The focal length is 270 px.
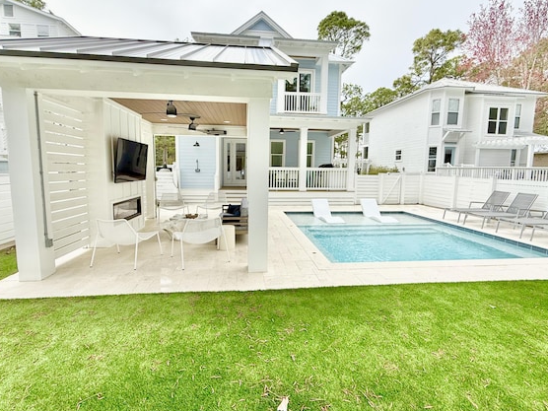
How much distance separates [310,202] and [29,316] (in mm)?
10070

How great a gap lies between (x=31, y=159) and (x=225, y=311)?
352cm

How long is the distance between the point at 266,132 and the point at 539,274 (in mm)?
5119

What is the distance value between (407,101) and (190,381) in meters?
20.1

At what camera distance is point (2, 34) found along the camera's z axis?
45.6 ft

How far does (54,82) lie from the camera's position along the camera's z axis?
146 inches

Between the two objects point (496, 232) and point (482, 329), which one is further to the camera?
point (496, 232)

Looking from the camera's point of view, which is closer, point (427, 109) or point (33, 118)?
point (33, 118)

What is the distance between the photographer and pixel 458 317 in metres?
3.30

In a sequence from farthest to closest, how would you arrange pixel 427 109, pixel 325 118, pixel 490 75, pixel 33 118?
pixel 490 75
pixel 427 109
pixel 325 118
pixel 33 118

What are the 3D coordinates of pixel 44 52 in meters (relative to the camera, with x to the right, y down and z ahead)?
(-2.76, -1.85, 3.16)

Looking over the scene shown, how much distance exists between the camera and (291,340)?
9.31ft

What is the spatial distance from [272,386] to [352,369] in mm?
729

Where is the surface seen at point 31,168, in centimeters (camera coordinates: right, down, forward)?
(-349, -55, 382)

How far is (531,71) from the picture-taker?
2007cm

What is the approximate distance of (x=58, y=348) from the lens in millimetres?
2624

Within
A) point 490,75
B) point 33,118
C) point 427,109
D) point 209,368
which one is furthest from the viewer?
point 490,75

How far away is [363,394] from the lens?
7.15ft

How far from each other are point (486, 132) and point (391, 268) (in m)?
16.4

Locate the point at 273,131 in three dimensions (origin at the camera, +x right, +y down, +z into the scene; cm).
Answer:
(-4, -394, 1415)

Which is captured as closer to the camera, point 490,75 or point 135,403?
point 135,403

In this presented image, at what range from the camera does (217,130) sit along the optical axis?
30.5 ft

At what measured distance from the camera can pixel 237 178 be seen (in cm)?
1485
